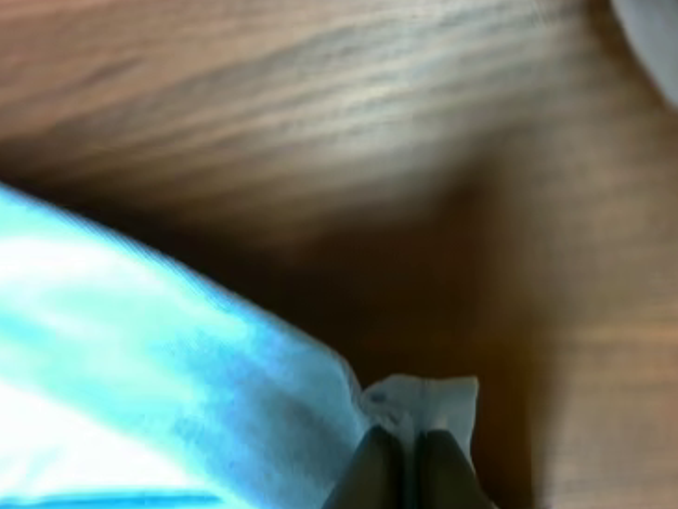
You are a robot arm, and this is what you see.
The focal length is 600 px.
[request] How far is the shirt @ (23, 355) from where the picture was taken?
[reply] Approx. 28.2 centimeters
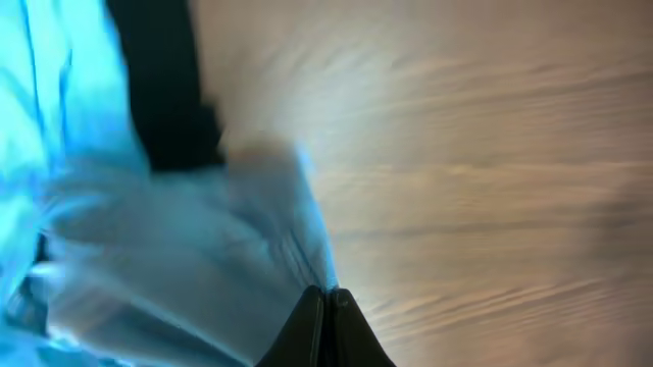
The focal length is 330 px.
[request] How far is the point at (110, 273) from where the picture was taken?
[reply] Approx. 33.4 centimeters
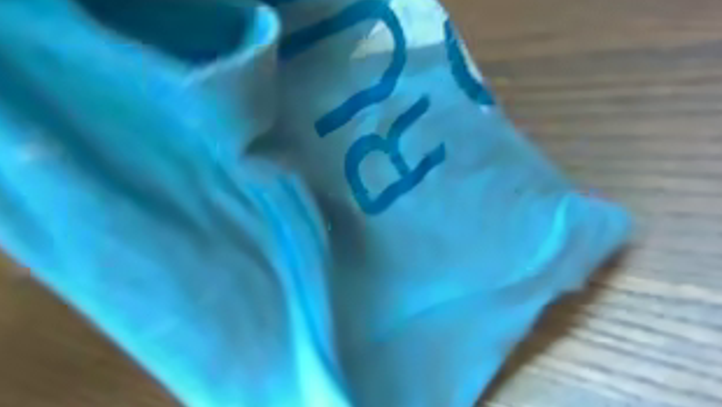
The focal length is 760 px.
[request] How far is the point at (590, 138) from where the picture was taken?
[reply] Approx. 39.2 centimeters
